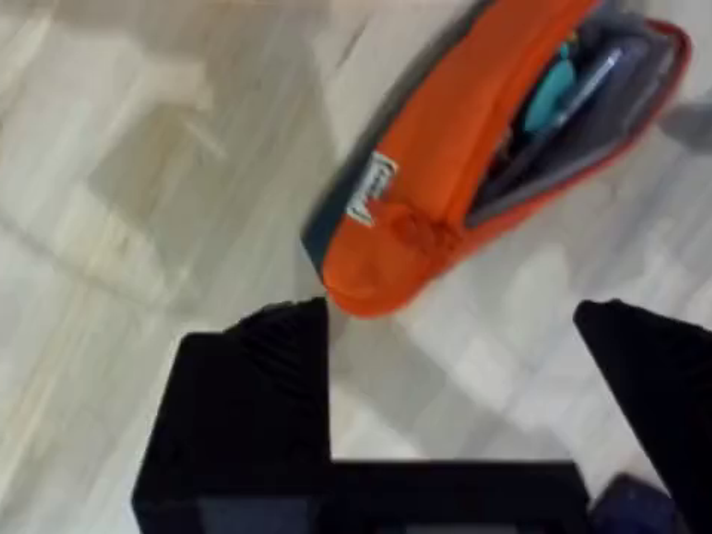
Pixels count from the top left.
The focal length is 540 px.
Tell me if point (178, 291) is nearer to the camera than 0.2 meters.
no
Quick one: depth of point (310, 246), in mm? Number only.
332
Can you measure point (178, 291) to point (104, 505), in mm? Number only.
159
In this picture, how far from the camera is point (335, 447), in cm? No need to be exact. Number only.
39
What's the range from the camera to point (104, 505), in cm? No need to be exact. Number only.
35
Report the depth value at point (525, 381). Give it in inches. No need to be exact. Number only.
16
